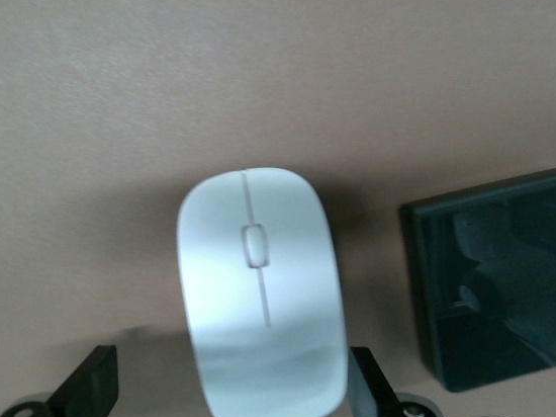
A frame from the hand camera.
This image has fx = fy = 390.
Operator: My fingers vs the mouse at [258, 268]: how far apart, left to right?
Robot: 10 millimeters to the right
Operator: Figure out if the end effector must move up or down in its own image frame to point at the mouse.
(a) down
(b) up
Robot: b
